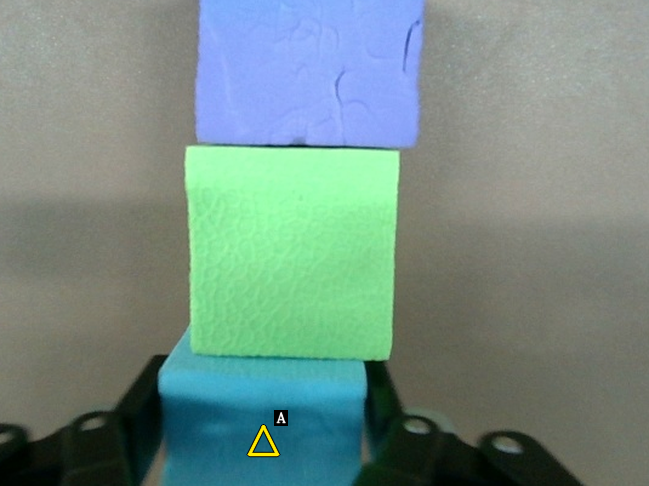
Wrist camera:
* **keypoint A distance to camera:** 5.1 inches
